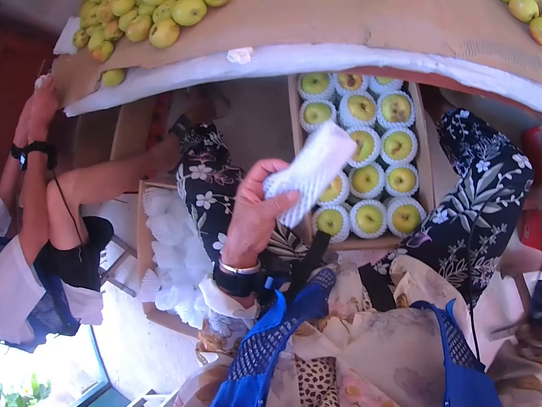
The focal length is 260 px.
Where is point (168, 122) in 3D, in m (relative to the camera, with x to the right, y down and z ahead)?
(-0.404, -0.308, 0.918)

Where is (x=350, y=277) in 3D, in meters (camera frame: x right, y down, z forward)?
(0.115, 0.109, 0.363)

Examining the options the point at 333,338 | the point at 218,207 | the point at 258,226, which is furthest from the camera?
the point at 218,207

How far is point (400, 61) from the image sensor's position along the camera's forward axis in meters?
0.30

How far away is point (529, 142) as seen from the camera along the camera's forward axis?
0.49m

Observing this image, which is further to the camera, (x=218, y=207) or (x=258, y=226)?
(x=218, y=207)

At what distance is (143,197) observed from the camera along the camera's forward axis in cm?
63.3

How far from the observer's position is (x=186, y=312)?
1.965ft

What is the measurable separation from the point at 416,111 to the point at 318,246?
1.177 ft

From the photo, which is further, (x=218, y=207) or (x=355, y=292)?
(x=218, y=207)

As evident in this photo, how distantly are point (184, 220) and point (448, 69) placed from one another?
26.17 inches

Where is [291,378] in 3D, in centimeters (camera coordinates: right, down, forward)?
(1.1, 15.8, 20.1)

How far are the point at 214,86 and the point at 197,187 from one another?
0.52 meters

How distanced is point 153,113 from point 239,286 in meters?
0.73

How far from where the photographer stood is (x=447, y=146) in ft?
1.58

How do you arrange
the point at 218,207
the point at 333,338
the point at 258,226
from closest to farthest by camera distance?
the point at 333,338 < the point at 258,226 < the point at 218,207

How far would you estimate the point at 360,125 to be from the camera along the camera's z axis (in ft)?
1.68

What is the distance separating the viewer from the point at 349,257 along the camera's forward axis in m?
0.73

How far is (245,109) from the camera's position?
0.81m

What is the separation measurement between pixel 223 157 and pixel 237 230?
0.989 feet

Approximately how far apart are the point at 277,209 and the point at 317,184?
0.05 metres

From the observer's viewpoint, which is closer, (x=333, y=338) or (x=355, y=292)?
(x=333, y=338)

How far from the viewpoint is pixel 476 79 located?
10.67 inches
